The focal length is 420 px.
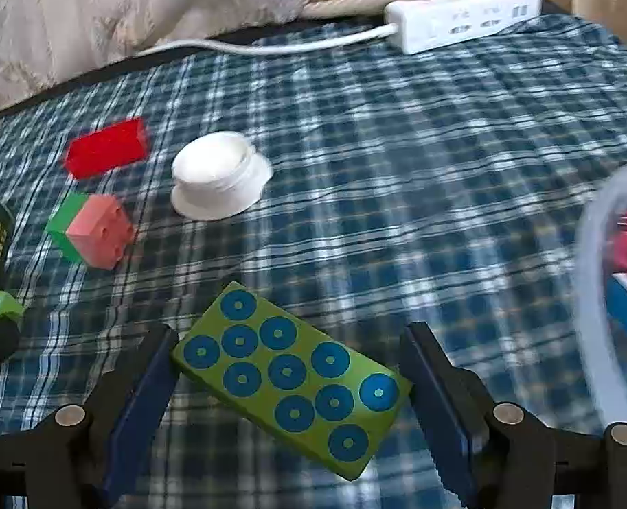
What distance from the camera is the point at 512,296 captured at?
183 millimetres

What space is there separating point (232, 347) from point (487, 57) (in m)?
0.35

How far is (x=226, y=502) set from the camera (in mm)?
143

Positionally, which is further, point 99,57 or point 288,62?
point 99,57

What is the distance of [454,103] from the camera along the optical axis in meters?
0.29

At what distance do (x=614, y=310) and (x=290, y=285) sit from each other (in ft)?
0.52

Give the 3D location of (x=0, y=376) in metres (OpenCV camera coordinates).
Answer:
(-0.175, 0.074, 0.185)

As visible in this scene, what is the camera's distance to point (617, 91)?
27.8cm

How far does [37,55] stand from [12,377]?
16.42 inches

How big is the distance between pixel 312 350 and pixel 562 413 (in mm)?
116

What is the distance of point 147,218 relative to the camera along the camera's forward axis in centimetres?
25.2

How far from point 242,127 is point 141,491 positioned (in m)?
0.25

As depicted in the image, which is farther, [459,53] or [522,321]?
[459,53]

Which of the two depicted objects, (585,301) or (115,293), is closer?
(585,301)

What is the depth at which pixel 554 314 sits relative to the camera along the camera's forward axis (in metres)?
0.17

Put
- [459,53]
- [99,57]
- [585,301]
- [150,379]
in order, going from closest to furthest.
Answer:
1. [150,379]
2. [585,301]
3. [459,53]
4. [99,57]

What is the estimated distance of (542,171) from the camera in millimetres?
230

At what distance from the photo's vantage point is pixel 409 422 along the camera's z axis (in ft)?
0.51

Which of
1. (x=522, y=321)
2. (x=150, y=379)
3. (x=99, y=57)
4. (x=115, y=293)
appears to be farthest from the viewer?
(x=99, y=57)

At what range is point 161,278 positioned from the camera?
21.9 cm

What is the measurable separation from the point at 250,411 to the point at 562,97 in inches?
12.68

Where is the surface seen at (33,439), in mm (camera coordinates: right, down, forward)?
(-54, 38, 65)

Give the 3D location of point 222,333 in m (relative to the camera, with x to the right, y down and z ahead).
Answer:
(-0.024, 0.022, 0.112)
